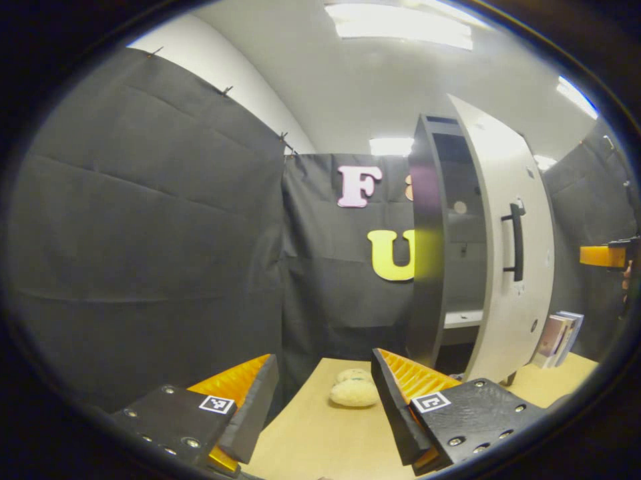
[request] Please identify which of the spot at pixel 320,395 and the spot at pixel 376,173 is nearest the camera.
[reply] the spot at pixel 320,395
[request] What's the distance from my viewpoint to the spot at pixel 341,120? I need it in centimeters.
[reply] 237.5 cm
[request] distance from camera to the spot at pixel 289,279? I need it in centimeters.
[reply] 110.3 cm
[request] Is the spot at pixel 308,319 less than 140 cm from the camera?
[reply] yes
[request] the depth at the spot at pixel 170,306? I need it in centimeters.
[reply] 52.7 cm
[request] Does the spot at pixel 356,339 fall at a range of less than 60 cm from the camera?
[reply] no
